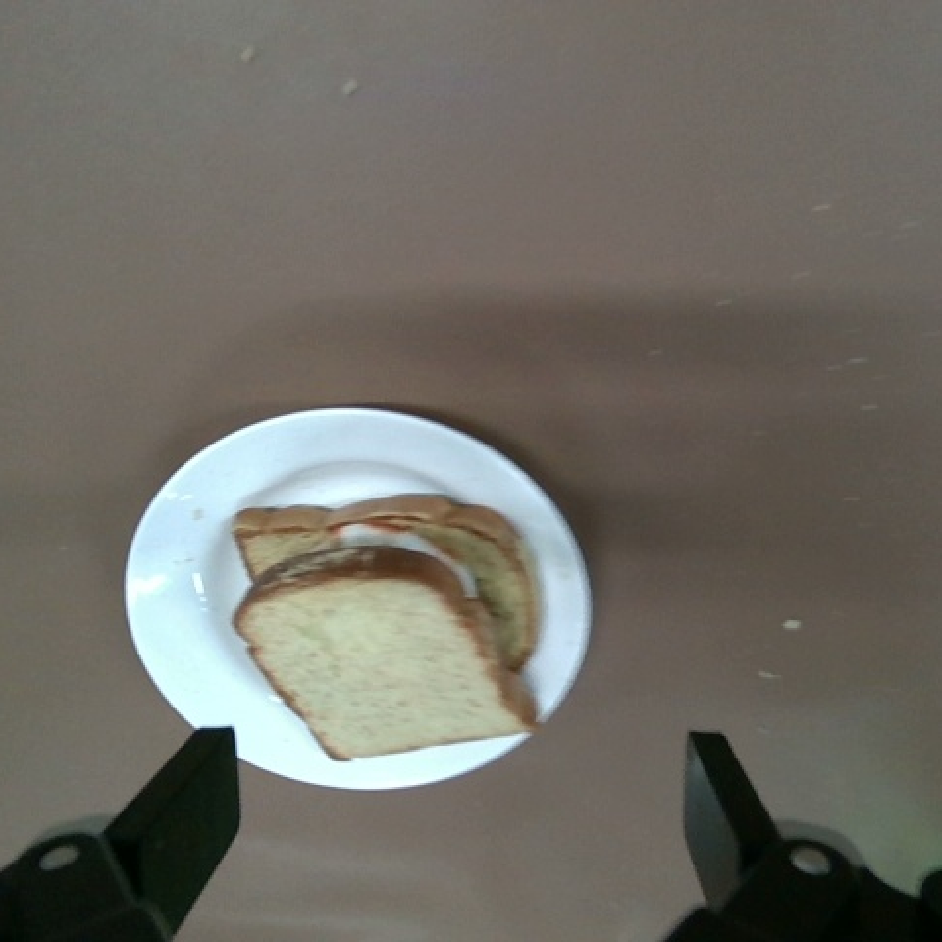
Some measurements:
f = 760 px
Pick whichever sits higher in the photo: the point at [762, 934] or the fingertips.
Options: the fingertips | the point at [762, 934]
the fingertips
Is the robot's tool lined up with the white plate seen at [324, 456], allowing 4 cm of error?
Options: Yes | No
No
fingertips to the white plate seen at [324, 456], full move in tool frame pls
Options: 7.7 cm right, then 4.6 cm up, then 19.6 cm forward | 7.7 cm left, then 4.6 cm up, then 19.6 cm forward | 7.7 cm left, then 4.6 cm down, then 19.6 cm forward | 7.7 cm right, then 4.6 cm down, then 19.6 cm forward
7.7 cm left, then 4.6 cm up, then 19.6 cm forward
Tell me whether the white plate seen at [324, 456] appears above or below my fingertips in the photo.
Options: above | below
above
